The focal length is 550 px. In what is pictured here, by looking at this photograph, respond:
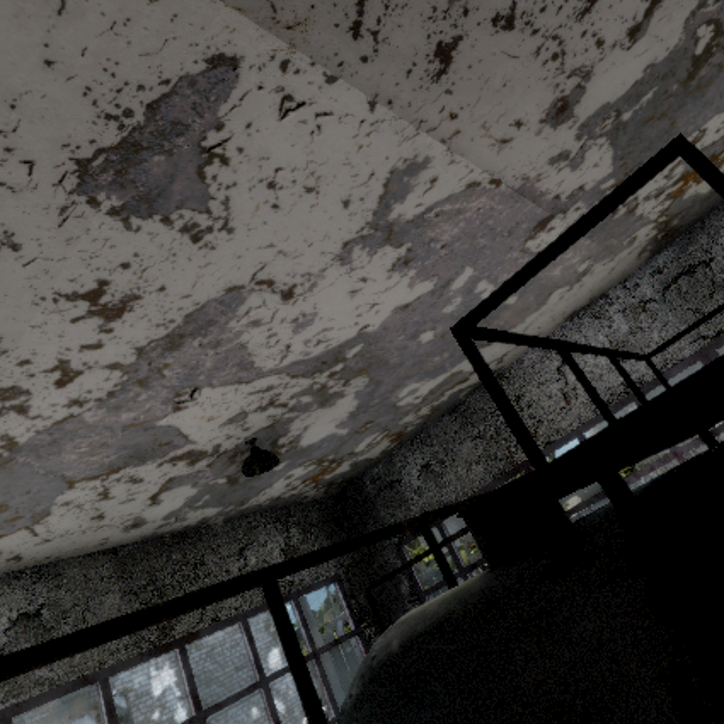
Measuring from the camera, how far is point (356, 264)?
5731 mm

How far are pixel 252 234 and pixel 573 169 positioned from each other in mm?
3709

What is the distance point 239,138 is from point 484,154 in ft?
7.94

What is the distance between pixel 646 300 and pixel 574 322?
1.37 metres

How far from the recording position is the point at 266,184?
4.24m

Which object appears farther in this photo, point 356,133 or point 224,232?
point 224,232

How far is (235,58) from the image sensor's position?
3.26 metres

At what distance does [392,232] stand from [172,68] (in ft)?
9.05

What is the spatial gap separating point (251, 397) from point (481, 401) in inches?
238

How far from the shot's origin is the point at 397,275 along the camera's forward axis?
6.27m

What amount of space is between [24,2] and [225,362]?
406 cm

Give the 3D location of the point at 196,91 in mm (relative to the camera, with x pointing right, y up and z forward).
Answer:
(-1011, 1682, 3345)

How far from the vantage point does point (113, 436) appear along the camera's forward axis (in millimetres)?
6681

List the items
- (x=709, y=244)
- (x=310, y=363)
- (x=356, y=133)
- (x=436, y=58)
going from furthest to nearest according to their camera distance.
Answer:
1. (x=709, y=244)
2. (x=310, y=363)
3. (x=356, y=133)
4. (x=436, y=58)

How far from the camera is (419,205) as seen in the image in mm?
5295

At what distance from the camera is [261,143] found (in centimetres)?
389

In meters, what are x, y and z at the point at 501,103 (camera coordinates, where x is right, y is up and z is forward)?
(1.22, 2.25, 4.53)

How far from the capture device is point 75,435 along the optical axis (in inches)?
247

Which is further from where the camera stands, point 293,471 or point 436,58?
point 293,471

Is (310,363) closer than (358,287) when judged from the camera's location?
No

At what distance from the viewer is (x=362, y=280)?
6.03m

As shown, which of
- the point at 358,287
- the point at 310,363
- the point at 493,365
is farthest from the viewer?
the point at 493,365

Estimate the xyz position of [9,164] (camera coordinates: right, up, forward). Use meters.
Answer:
(-2.07, 1.18, 3.29)
